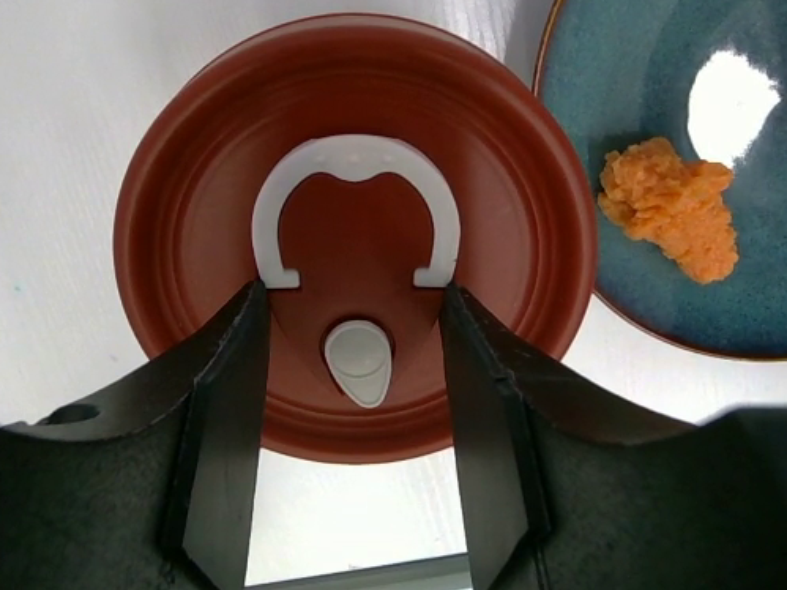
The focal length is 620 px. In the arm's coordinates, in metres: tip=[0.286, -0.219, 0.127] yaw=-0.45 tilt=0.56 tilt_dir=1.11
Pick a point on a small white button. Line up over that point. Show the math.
Small white button: pixel (358, 351)
Spot straight below the gripper: (362, 303)
Offset right in the image ~ -0.001 m
Offset up in the image ~ -0.010 m
Image right, in the arm's axes = (cos(yaw), sin(yaw)) = (cos(-0.45), sin(-0.45)) = (0.900, -0.435)
Image up, in the arm's axes = (-sin(yaw), cos(yaw)) = (0.435, 0.900)
Move = offset right * image right + offset up * image up = -0.001 * (0.900, -0.435) + (-0.010) * (0.435, 0.900) = (-0.005, -0.009) m
New position = tip + move = (0.286, -0.219) + (-0.005, -0.009) = (0.281, -0.228) m
Length of the move = sqrt((-0.005)**2 + (-0.009)**2) = 0.010 m
Lined up before the move (within 0.02 m)? 0.010 < 0.02, so yes
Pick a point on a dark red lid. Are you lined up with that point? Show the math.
Dark red lid: pixel (324, 76)
Spot straight below the gripper: (362, 303)
Offset right in the image ~ -0.009 m
Offset up in the image ~ 0.053 m
Image right, in the arm's axes = (cos(yaw), sin(yaw)) = (cos(-0.45), sin(-0.45)) = (0.900, -0.435)
Image up, in the arm's axes = (-sin(yaw), cos(yaw)) = (0.435, 0.900)
Move = offset right * image right + offset up * image up = -0.009 * (0.900, -0.435) + 0.053 * (0.435, 0.900) = (0.015, 0.052) m
New position = tip + move = (0.286, -0.219) + (0.015, 0.052) = (0.301, -0.167) m
Length of the move = sqrt(0.015**2 + 0.052**2) = 0.054 m
Lined up (within 0.02 m)? 0.054 >= 0.02, so no
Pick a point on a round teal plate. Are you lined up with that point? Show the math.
Round teal plate: pixel (708, 27)
Spot straight below the gripper: (362, 303)
Offset right in the image ~ 0.129 m
Offset up in the image ~ 0.066 m
Image right, in the arm's axes = (cos(yaw), sin(yaw)) = (cos(-0.45), sin(-0.45)) = (0.900, -0.435)
Image up, in the arm's axes = (-sin(yaw), cos(yaw)) = (0.435, 0.900)
Move = offset right * image right + offset up * image up = 0.129 * (0.900, -0.435) + 0.066 * (0.435, 0.900) = (0.145, 0.003) m
New position = tip + move = (0.286, -0.219) + (0.145, 0.003) = (0.431, -0.216) m
Length of the move = sqrt(0.145**2 + 0.003**2) = 0.145 m
Lined up (within 0.02 m)? 0.145 >= 0.02, so no
